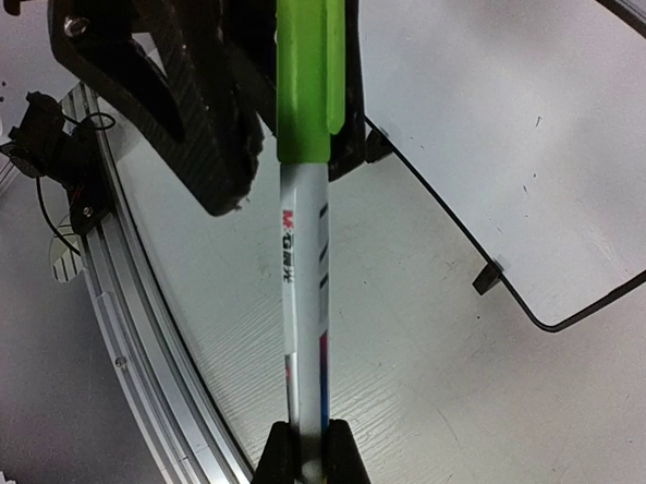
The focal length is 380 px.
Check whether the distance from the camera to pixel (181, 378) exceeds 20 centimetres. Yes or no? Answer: yes
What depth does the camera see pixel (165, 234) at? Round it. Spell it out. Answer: forty centimetres
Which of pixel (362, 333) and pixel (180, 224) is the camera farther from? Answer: pixel (180, 224)
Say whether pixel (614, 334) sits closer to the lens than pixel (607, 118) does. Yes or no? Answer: no
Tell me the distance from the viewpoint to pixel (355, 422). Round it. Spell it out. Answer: twenty-nine centimetres
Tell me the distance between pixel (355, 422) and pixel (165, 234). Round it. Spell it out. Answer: twenty-eight centimetres
